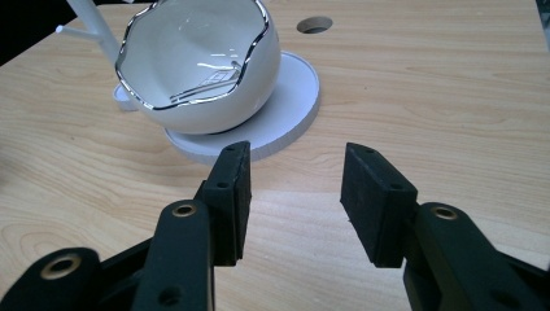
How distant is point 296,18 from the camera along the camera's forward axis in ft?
1.34

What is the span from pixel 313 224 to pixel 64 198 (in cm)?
23.8

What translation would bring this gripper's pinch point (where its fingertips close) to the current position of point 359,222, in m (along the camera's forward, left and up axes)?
(-0.023, -0.018, -0.015)

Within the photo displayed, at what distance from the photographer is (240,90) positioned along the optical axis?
0.680 feet

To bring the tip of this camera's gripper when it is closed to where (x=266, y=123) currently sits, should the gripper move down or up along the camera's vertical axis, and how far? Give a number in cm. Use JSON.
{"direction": "up", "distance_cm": 3.5}

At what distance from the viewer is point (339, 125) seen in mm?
260

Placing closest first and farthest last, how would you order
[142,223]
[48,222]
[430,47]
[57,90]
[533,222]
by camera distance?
[533,222] < [142,223] < [48,222] < [430,47] < [57,90]

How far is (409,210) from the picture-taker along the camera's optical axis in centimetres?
7.4

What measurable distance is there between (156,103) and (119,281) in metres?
0.23

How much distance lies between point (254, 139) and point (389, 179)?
0.18 m

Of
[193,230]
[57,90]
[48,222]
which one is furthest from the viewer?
[57,90]

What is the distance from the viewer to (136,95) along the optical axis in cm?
21.6

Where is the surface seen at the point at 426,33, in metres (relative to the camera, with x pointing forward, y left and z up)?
(0.328, -0.177, 0.143)

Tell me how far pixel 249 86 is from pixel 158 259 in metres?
0.17

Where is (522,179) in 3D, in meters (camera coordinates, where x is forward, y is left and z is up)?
(0.196, -0.173, -0.017)

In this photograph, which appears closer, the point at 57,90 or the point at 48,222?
the point at 48,222

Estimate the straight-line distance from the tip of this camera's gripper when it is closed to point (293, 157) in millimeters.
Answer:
134

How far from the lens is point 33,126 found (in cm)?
36.3

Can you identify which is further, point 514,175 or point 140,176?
point 140,176

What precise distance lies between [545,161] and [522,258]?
0.270 feet

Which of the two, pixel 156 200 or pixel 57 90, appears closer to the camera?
pixel 156 200

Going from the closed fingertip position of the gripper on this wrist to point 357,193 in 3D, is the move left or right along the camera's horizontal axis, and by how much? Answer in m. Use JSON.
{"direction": "right", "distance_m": 0.018}

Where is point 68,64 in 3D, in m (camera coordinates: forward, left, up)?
(0.465, 0.343, 0.152)

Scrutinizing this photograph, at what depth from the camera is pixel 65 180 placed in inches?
11.16

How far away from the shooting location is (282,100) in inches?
10.88

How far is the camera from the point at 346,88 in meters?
0.29

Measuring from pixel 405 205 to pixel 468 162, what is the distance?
0.584ft
